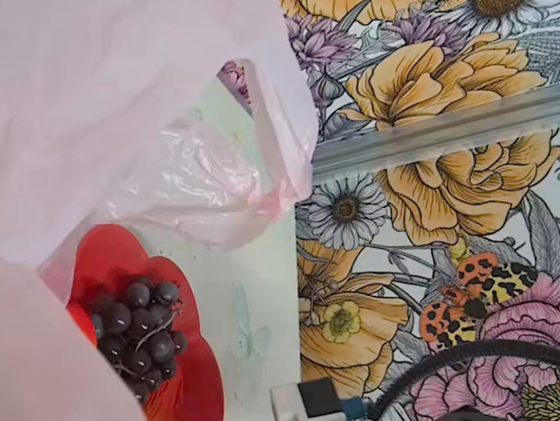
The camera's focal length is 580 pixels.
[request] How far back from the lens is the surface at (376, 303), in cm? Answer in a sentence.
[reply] Measured from the camera, the surface at (376, 303) is 90.0cm away.
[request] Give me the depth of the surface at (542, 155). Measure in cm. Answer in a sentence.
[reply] The depth of the surface at (542, 155) is 89.5cm.
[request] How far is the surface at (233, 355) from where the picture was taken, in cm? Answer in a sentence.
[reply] The surface at (233, 355) has a depth from the camera of 63.7cm.
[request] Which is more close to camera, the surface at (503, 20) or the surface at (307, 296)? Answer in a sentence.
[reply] Of the surface at (503, 20) and the surface at (307, 296), the shallower in depth is the surface at (503, 20).
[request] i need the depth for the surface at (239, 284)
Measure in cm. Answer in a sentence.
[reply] By my estimate, the surface at (239, 284) is 68.2cm from the camera.
